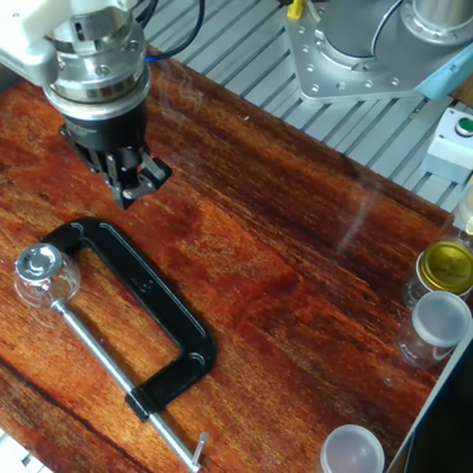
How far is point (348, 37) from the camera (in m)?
0.96
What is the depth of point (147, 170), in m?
0.57
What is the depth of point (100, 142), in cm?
52.1
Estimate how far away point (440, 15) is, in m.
0.80
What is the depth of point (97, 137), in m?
0.52
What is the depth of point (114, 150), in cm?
55.8
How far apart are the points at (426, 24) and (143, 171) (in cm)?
48.2
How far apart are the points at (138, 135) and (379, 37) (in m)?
0.52
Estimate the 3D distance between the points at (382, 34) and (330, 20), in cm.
11.0
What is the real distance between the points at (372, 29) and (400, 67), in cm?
7.1
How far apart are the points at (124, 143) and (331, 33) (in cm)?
57.8
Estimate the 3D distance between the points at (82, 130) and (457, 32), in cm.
55.9
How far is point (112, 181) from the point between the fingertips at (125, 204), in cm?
4.5
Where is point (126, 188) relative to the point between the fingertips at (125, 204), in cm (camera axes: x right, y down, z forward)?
0.9, -1.3, -4.5
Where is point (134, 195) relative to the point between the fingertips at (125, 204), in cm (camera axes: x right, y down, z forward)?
1.9, -0.6, -5.6
